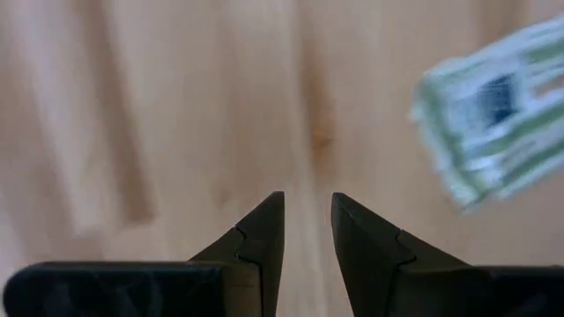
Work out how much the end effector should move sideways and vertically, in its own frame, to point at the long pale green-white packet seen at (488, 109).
You'd move 10.1 cm to the right and 2.9 cm up.
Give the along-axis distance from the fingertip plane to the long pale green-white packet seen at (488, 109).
I'd say 5.7 cm.
